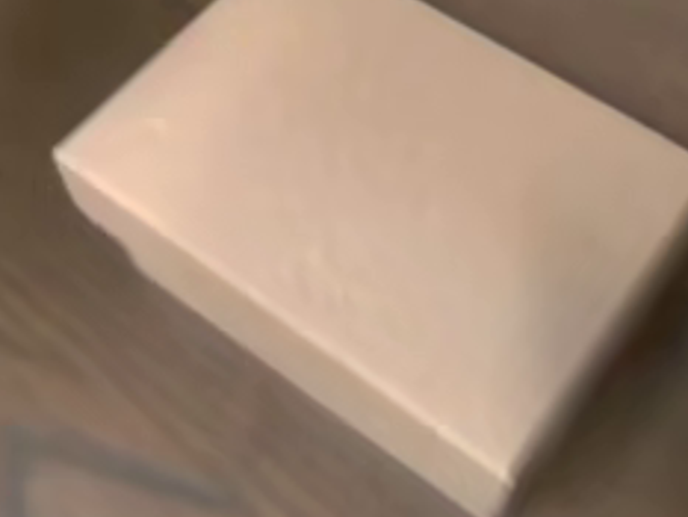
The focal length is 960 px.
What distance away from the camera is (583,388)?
31.8cm

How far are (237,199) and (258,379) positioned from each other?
0.11 metres

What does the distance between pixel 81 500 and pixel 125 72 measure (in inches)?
8.50

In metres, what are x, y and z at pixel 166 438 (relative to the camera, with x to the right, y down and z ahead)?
(-0.073, 0.074, 0.413)

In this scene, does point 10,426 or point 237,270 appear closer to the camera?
point 237,270

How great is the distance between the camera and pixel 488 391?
29.9cm

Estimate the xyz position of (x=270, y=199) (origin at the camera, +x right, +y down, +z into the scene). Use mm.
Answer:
(-25, -21, 337)

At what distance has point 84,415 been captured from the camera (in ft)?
1.38

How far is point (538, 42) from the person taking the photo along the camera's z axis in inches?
19.02

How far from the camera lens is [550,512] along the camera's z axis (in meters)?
0.38

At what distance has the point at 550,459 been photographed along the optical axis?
391 mm

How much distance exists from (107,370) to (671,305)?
24.8cm

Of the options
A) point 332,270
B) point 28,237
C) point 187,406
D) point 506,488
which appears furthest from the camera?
point 28,237

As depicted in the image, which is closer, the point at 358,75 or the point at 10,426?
the point at 358,75

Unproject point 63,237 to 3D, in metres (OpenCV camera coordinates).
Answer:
(-0.129, -0.010, 0.460)

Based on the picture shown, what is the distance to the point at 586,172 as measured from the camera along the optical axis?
328 mm

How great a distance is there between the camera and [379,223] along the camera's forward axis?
1.078 feet

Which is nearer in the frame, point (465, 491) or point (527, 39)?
point (465, 491)

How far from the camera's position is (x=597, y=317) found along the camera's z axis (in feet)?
1.00

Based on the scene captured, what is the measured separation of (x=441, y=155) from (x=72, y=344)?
0.644 ft

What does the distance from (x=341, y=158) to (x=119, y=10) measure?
23.5 centimetres

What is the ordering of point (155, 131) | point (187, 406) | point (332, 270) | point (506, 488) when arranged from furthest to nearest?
point (187, 406), point (155, 131), point (332, 270), point (506, 488)

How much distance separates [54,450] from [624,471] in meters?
0.23
